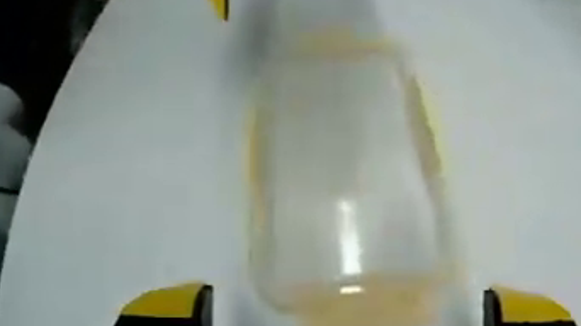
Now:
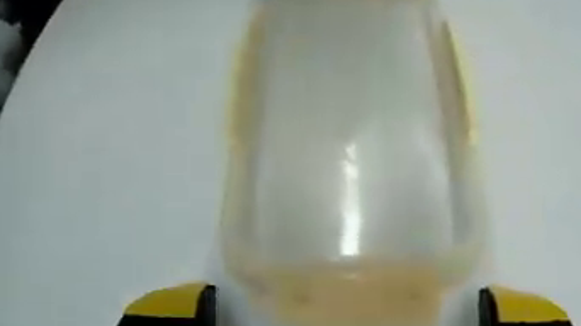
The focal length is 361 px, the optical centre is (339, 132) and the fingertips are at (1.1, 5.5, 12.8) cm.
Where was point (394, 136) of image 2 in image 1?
[379, 173]
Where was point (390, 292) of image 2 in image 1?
[388, 301]
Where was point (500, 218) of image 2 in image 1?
[472, 236]
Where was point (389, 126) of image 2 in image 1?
[374, 165]
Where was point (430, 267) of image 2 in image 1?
[418, 280]
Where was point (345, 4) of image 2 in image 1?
[323, 62]
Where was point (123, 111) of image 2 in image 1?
[144, 171]
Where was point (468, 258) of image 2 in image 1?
[449, 275]
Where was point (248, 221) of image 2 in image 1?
[270, 255]
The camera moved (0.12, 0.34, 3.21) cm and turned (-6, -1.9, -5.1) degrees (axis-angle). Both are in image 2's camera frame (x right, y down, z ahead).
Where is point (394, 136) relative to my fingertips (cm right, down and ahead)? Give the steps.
In image 1: (379, 173)
Lens distortion: small
With the camera's turn undone = (379, 173) rotated by (6, 1.9, 5.1) degrees = (389, 139)
Shift in x = 389 - 394 = -5 px, too small to triangulate
Depth by eye: about 16.7 cm
Right of the camera = (x - centre x) * depth / focal length = (394 - 339) * 16.7 / 361 = 2.5 cm
Down from the camera = (y - centre y) * depth / focal length = (136 - 132) * 16.7 / 361 = 0.2 cm
Offset = (right, down, depth) - fingertips = (2.5, 0.2, 16.7) - (1.1, 5.5, 12.8) = (1.4, -5.3, 3.9) cm
Is that point where the fingertips would close? no
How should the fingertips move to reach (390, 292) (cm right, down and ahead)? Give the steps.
In image 1: (388, 301)
Lens distortion: too large to triangulate
Depth by eye: about 13.2 cm
Right of the camera: about 2.0 cm
Down from the camera: about 6.3 cm
Offset = (right, down, depth) - fingertips = (2.0, 6.3, 13.2) - (1.1, 5.5, 12.8) = (0.9, 0.8, 0.4) cm
Is that point where the fingertips would close? yes
